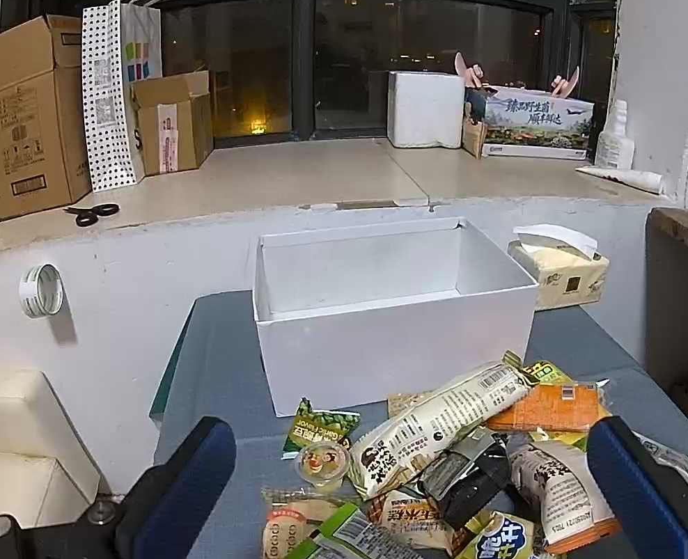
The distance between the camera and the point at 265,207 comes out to 24 in.
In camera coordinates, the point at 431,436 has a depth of 13 in.
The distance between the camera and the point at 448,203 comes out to 25 in.
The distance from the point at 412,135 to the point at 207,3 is 26 in.
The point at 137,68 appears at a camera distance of 32 in.
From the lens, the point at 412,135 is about 37 in away.
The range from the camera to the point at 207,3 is 35 in.
